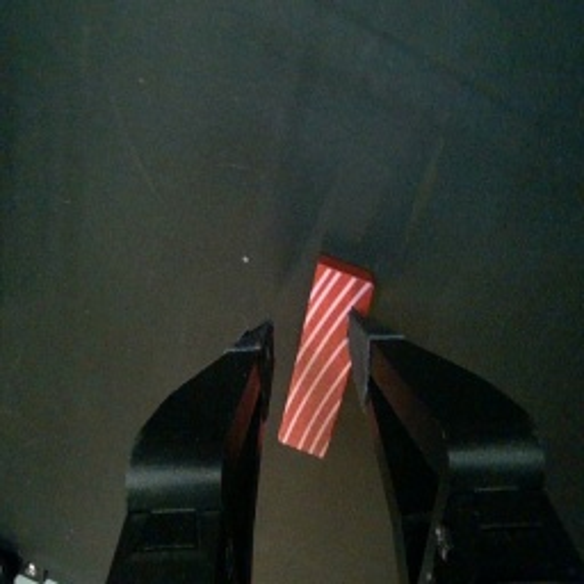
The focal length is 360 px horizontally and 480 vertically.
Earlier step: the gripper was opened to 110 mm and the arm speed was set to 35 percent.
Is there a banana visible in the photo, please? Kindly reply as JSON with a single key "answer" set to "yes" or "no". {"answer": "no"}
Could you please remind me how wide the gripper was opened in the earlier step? 110 mm
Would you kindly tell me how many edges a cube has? 12 edges
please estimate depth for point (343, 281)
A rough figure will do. 14 cm
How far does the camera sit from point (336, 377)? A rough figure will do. 15 cm
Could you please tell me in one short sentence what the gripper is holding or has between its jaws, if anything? The gripper's open jaws are on either side of a red and white striped piece, without clearly gripping it.
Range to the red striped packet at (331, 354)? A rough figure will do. 15 cm
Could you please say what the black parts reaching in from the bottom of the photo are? The gripper's two jaws
